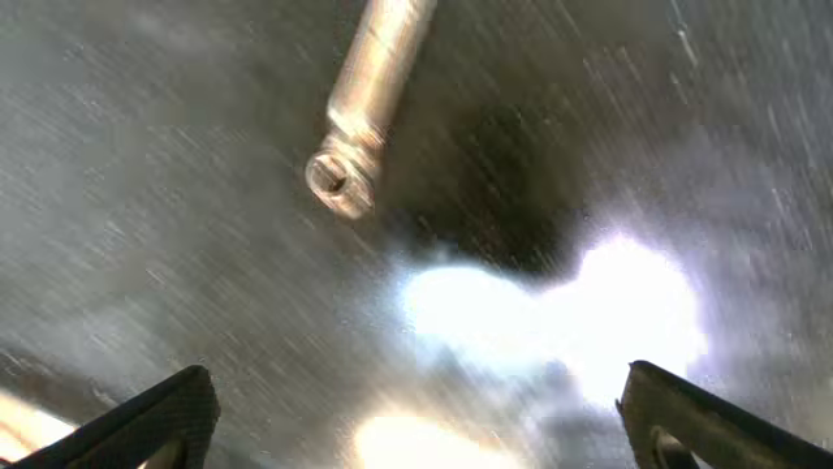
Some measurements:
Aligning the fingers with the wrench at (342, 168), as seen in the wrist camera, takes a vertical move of 2.2 centimetres up.
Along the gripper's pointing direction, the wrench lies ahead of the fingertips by 9.5 centimetres.
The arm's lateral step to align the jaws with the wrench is 3.3 centimetres left.
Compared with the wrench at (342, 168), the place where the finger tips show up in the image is lower.
